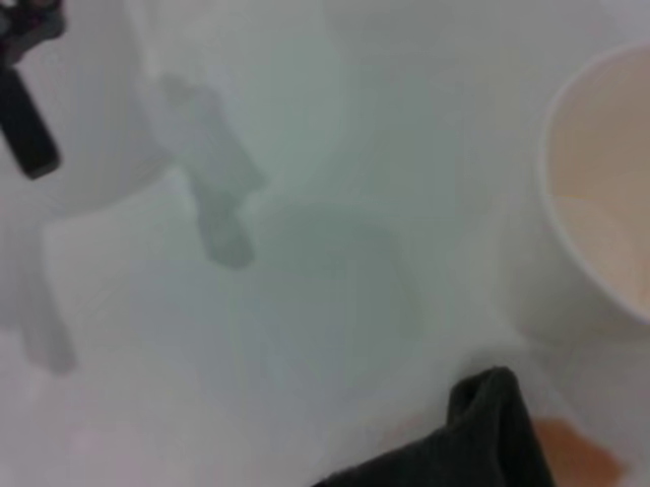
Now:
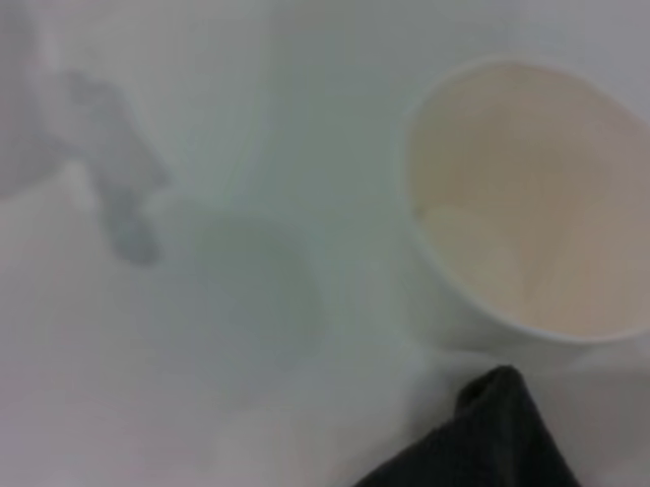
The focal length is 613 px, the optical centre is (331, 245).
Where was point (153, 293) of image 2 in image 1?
[253, 293]
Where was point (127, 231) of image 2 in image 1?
[224, 233]
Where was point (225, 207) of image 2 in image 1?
[317, 205]
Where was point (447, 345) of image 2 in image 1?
[548, 339]
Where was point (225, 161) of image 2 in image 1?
[315, 160]
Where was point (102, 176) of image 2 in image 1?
[197, 179]
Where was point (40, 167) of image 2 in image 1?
[138, 174]
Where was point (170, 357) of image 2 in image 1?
[272, 355]
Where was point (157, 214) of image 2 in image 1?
[252, 215]
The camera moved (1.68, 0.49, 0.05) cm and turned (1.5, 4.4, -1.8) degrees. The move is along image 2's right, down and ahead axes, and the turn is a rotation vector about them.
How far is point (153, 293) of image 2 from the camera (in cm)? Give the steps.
Match in image 1: (253, 293)
Lens distortion: small
Corrected for the turn = (253, 293) rotated by (-1.5, -4.4, 1.8) degrees = (203, 307)
Disparity in x = 203 − 153 = 50 px
Pixels from centre = 203 − 331 = -128 px
Depth = (focal length × move right − pixels from centre × move ahead) ÷ disparity = (613 × 1.68 − (-128) × 0.05) ÷ 50 = (1029.84 − (-6.4)) ÷ 50 = 1036.24 ÷ 50 = 20.7 cm
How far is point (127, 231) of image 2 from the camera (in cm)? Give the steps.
Match in image 1: (224, 233)
Lens distortion: small
Corrected for the turn = (224, 233) rotated by (-1.5, -4.4, 1.8) degrees = (175, 245)
Disparity in x = 175 − 127 = 48 px
Pixels from centre = 175 − 331 = -156 px
Depth = (focal length × move right − pixels from centre × move ahead) ÷ disparity = (613 × 1.68 − (-156) × 0.05) ÷ 48 = (1029.84 − (-7.8)) ÷ 48 = 1037.64 ÷ 48 = 21.6 cm
